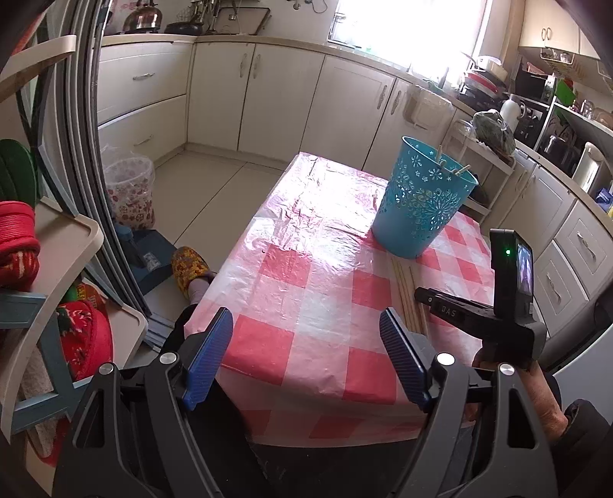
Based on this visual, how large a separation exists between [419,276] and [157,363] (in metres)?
0.34

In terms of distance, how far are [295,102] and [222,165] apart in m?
0.56

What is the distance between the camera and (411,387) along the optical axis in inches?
2.81

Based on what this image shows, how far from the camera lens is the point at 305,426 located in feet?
0.70

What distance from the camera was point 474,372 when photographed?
2.47 inches

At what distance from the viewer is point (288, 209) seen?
356 millimetres

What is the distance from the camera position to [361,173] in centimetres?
54.0

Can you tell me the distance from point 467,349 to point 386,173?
1200mm

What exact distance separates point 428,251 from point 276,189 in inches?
11.36

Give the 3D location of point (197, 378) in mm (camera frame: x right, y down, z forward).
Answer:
(-38, 47, 69)

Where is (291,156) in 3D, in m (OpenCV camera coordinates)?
(-0.078, -0.541, 1.299)

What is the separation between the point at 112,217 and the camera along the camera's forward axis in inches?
18.91

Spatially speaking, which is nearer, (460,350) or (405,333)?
(405,333)

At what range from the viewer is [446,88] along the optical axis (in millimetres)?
1230

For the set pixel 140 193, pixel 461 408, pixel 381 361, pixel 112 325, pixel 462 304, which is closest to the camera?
pixel 461 408

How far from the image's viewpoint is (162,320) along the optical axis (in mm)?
577

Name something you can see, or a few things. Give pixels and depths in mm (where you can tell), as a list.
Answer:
- bag-lined bin [130,191]: 624 mm
- blue cut-out basket [422,203]: 279 mm
- yellow slipper [189,264]: 634 mm
- fridge door [580,388]
- red-and-white checked table [290,268]: 274 mm

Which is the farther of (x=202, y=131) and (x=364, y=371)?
(x=202, y=131)
